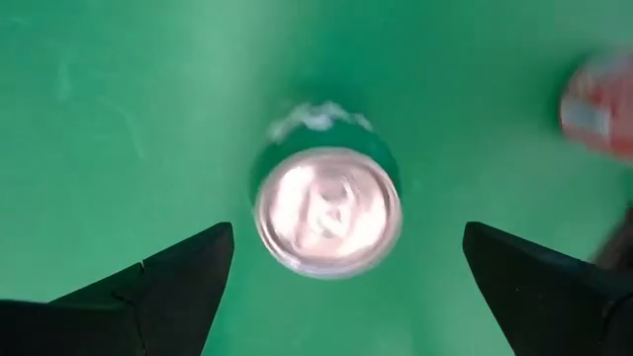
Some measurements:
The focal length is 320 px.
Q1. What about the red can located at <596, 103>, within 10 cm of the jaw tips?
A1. No

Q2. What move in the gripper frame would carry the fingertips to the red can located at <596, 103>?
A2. Right 16.7 cm; up 3.3 cm; forward 11.2 cm

